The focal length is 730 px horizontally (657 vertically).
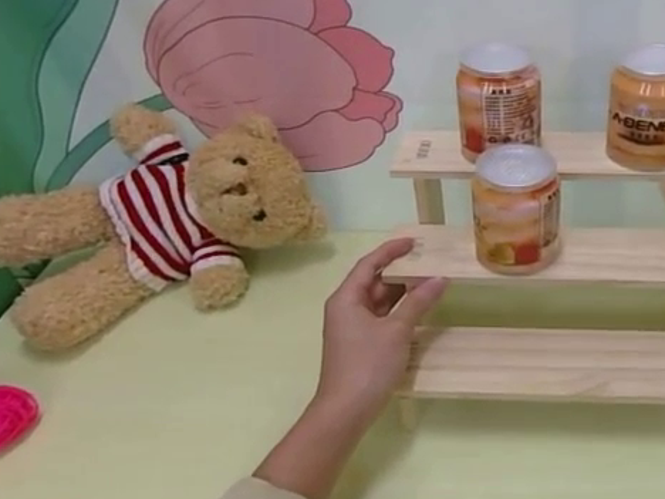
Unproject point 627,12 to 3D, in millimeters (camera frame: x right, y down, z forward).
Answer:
(236, -214, 549)

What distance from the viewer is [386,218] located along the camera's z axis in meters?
0.787

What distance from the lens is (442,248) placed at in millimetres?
584

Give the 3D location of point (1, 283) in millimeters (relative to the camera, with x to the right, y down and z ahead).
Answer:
(-298, 30, 799)

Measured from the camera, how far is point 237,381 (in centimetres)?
68.4

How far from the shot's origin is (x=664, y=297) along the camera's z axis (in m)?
0.604

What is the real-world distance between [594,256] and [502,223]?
102 millimetres

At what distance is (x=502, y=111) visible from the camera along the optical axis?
0.521 metres

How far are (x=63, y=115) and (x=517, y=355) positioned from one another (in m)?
0.511

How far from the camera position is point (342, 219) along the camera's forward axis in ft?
2.661

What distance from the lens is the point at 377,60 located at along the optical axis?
64.9 cm

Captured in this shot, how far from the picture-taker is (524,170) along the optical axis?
504 mm

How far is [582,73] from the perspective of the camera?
60.6 cm

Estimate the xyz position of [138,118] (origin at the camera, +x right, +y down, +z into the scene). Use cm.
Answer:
(-17.7, -13.8, 74.8)
